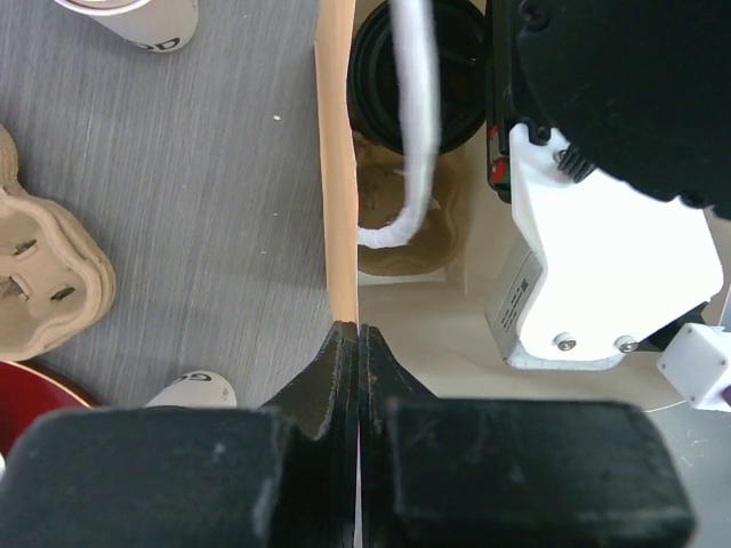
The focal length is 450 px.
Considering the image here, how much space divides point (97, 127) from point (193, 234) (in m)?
0.112

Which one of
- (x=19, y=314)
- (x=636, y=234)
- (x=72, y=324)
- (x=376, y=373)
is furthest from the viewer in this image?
(x=19, y=314)

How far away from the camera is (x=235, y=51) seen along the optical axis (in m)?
0.363

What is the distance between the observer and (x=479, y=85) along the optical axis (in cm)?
24.7

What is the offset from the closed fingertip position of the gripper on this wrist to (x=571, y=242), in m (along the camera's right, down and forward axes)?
(0.057, -0.027, -0.033)

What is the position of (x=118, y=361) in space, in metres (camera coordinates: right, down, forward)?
(-0.217, 0.074, 0.389)

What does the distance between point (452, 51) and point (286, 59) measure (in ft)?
0.587

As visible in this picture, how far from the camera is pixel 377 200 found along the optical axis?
36.9cm

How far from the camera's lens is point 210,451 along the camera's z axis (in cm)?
3.2

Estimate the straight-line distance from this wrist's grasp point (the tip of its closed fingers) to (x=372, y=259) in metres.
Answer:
0.213

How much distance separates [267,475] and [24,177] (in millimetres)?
432

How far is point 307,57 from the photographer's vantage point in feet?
1.218

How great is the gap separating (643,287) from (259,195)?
0.321 meters

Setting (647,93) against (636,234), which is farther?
(636,234)

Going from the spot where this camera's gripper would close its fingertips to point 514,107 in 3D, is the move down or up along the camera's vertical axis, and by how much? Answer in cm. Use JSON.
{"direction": "up", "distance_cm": 6.8}

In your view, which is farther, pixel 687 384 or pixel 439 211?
pixel 439 211

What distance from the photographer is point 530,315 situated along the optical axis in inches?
4.85

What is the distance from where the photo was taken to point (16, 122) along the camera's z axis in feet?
1.149

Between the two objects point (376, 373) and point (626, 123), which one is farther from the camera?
point (376, 373)

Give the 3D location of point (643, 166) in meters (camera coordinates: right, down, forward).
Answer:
(0.043, -0.017, 0.069)

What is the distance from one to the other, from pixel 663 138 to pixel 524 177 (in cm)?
6.1

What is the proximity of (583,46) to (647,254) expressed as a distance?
0.070 meters

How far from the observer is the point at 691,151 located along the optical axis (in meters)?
0.064

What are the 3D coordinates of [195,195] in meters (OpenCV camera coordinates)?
(-0.144, -0.068, 0.376)

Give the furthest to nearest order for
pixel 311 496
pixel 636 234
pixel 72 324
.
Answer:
pixel 72 324
pixel 636 234
pixel 311 496

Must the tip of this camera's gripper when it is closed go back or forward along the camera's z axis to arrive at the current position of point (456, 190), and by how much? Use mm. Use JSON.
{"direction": "forward", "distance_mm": 203}

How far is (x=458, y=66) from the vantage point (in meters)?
0.246
